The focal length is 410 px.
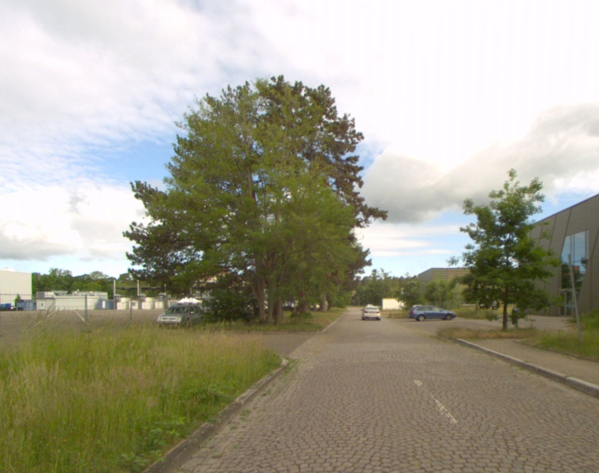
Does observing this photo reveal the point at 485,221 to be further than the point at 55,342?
Yes

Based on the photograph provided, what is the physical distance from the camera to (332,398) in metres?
7.11

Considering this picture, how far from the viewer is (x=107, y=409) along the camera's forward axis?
4500 millimetres

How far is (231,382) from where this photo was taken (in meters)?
7.60

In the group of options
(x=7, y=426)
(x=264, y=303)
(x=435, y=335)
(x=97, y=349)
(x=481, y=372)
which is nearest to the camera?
(x=7, y=426)

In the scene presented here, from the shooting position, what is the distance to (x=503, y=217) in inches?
729

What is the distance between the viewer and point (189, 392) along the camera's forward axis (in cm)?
601

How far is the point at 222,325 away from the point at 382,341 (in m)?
9.93

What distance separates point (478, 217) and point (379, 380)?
44.2 ft

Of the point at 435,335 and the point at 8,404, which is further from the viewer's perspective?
the point at 435,335

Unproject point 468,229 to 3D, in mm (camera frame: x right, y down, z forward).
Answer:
(8762, -349, 20775)

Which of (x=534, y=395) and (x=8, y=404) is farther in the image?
(x=534, y=395)

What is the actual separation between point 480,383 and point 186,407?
19.1 ft

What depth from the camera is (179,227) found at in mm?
27147

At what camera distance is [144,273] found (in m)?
29.5

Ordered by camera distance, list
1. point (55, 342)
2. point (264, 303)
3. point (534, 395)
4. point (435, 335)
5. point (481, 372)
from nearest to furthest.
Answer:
point (534, 395)
point (55, 342)
point (481, 372)
point (435, 335)
point (264, 303)

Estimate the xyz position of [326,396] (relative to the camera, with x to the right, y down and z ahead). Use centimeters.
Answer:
(51, 291, 720)

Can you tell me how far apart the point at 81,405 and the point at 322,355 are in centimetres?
938

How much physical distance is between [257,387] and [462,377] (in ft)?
14.9

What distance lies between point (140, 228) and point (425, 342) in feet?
69.8

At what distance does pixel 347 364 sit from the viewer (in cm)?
1083

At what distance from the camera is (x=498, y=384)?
7.78 metres

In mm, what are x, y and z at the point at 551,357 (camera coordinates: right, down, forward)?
(7303, 3397, 10766)
